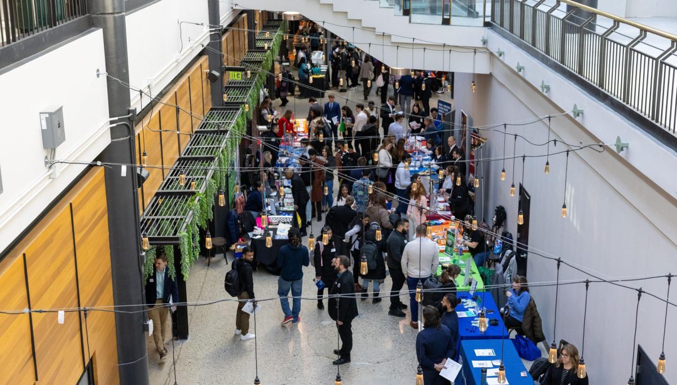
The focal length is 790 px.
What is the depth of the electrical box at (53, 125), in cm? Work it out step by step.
Edges: (50, 111), (54, 149)
True size ≈ 31.6 cm
Apparent size = sqrt((54 - 50)^2 + (149 - 111)^2) = 38 px
Depth = focal length * true size / apparent size = 790 * 31.6 / 38 = 656.9 cm
